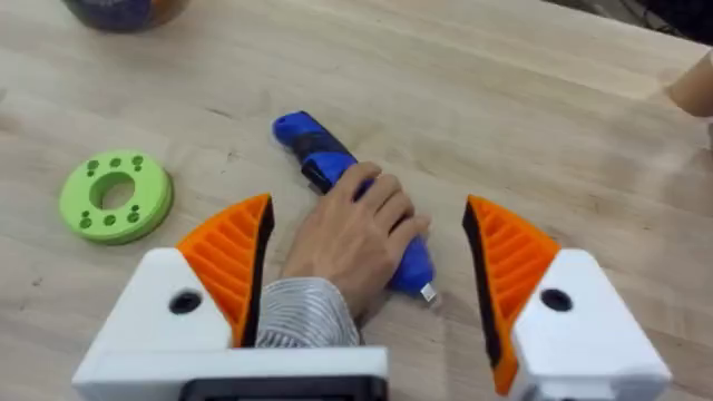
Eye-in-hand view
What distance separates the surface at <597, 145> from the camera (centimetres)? It's 40.1 cm away.
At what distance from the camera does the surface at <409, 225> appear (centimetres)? 34.3 cm from the camera.
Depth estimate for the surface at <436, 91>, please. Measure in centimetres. Looks like 39.2 cm.
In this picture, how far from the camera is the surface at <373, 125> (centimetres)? It's roughly 39.0 cm from the lens.
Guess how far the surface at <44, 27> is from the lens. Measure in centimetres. 37.3 cm or so.
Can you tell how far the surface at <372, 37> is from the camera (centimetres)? About 38.7 cm.
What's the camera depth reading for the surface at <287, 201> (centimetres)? Maybe 38.7 cm.
